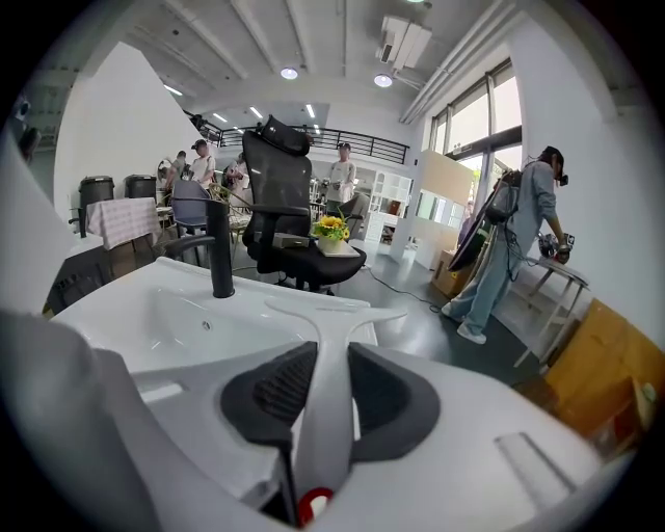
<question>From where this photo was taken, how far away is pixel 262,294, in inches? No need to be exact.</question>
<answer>12 inches</answer>
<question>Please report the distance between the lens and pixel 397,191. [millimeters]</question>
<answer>3888 millimeters</answer>
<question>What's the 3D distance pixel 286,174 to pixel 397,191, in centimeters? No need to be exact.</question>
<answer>396 centimeters</answer>
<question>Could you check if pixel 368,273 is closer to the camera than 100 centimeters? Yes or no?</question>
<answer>no</answer>
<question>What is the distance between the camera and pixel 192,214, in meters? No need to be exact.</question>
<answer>1.25 meters</answer>
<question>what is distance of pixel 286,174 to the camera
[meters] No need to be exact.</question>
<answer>0.81 meters</answer>
